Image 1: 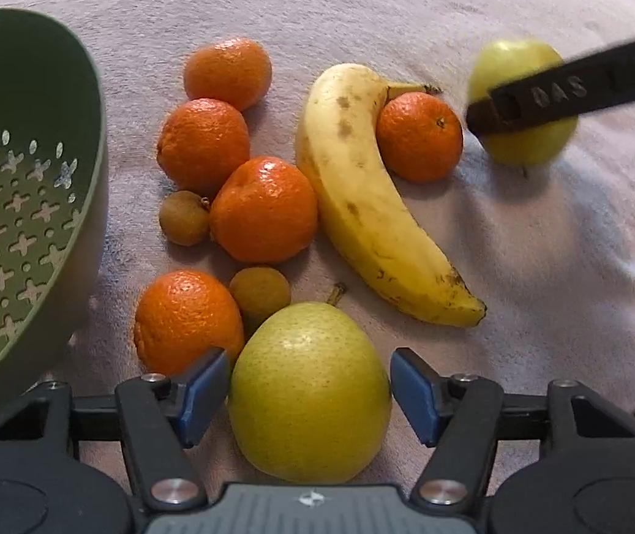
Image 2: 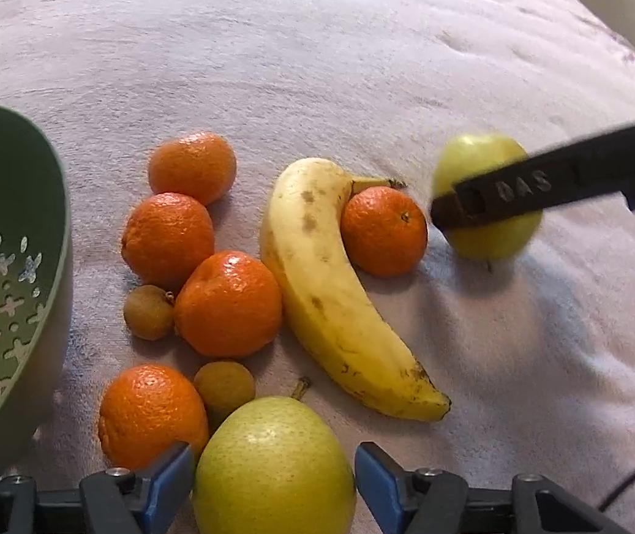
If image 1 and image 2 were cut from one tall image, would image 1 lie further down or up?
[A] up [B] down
B
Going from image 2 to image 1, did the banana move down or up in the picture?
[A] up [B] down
A
